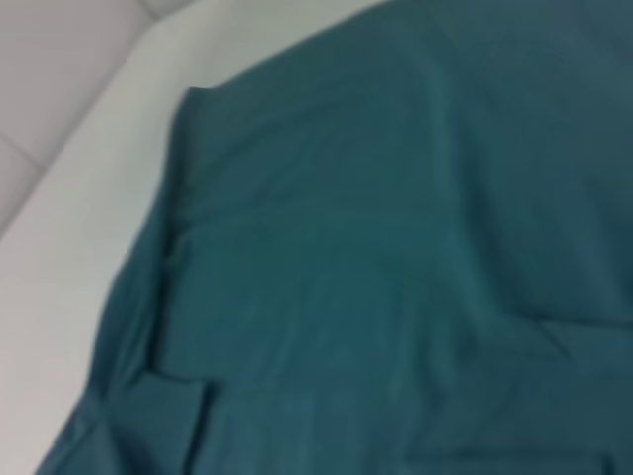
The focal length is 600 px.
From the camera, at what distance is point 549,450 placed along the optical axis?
0.247 meters

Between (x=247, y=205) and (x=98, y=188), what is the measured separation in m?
0.333

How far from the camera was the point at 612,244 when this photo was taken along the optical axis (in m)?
0.294

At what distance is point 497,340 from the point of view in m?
0.293

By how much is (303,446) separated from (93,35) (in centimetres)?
94.2

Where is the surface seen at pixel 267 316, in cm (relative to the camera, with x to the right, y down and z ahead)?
(-3.7, 5.2, 41.1)

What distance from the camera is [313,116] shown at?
1.820 feet

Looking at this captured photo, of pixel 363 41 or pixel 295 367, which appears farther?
pixel 363 41

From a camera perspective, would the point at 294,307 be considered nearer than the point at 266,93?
Yes

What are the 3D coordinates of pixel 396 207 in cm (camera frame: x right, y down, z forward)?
(5.0, -2.2, 40.6)

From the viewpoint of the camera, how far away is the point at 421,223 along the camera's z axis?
37.9 centimetres

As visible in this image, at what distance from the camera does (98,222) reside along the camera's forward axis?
0.701 metres

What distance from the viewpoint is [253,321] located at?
415 millimetres

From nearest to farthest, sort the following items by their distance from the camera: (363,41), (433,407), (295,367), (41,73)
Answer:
(433,407) < (295,367) < (363,41) < (41,73)

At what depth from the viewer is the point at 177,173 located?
627 mm

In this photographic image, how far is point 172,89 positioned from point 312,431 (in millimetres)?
640

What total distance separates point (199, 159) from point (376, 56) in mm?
212

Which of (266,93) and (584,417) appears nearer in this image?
(584,417)

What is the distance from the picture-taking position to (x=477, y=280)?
322 millimetres

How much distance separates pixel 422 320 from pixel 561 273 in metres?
0.076

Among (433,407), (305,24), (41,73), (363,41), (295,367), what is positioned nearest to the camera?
(433,407)

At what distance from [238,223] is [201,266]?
0.158 ft

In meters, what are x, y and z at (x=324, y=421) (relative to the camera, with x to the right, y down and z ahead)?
(0.002, 0.098, 0.326)
